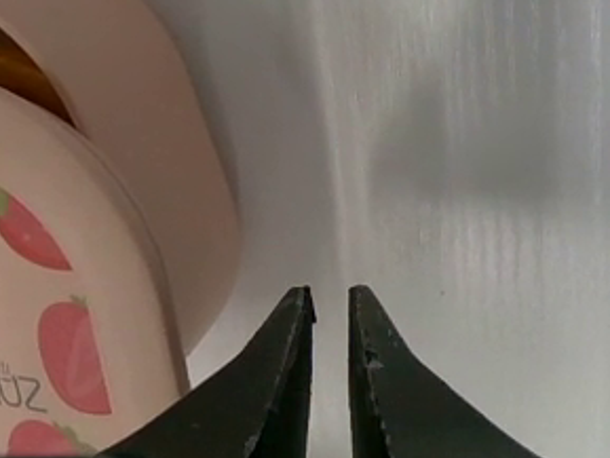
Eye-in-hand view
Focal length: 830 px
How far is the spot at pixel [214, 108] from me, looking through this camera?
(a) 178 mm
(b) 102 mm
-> (a)
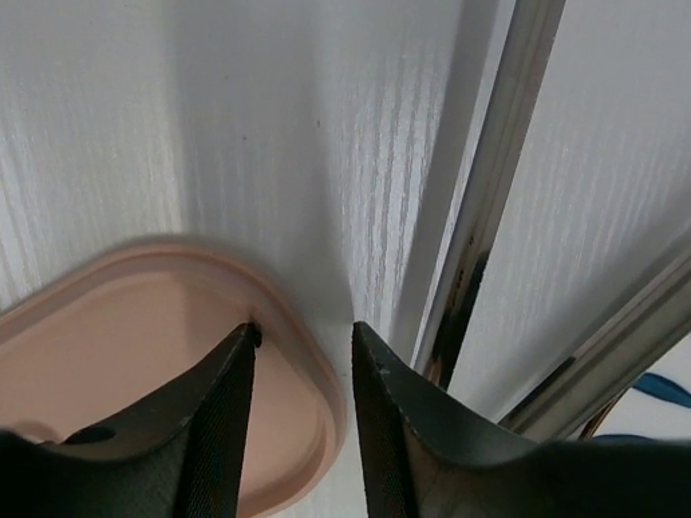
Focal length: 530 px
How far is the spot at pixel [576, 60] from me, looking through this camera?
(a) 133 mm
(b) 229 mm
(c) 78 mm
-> (a)
